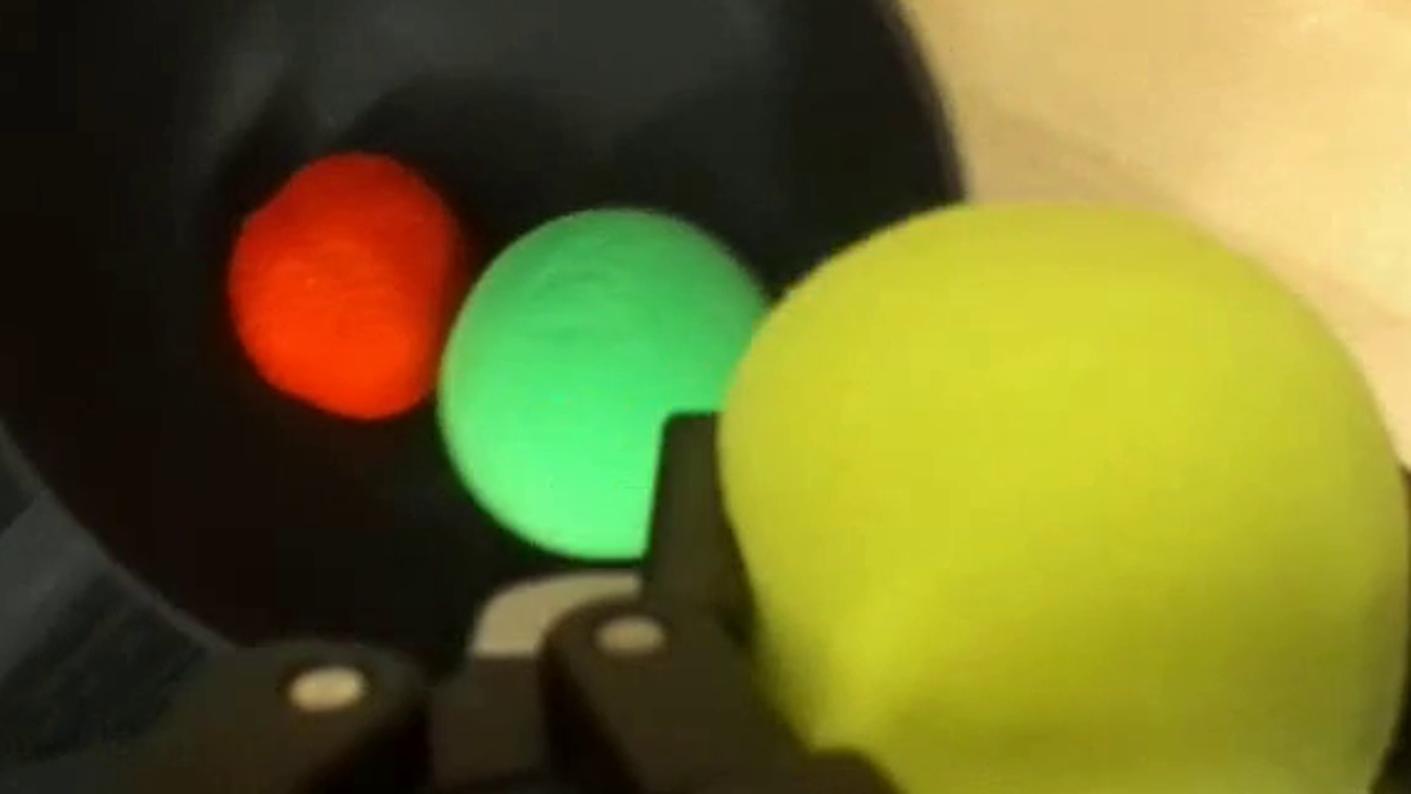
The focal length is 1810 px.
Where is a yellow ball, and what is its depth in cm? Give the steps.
Position in the image: (1055, 447)
Edges: (753, 580), (1410, 561)
Size in the image = sqrt((1410 - 753)^2 + (580 - 561)^2) = 657 px
Physical size ≈ 5.2 cm
Depth = focal length * physical size / size in the image = 1810 * 5.2 / 657 = 14.3 cm
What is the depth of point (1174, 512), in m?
0.138
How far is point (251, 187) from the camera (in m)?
0.330
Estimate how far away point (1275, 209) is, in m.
0.315
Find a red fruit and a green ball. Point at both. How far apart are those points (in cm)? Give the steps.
Red fruit: pixel (348, 249), depth ≈ 30.0 cm
Green ball: pixel (613, 311), depth ≈ 28.6 cm
Offset across the image ≈ 4.7 cm
Depth offset = 30.0 - 28.6 = 1.4 cm
Distance = sqrt(offset across the image^2 + depth offset^2) = sqrt(4.7^2 + 1.4^2) = 4.9 cm
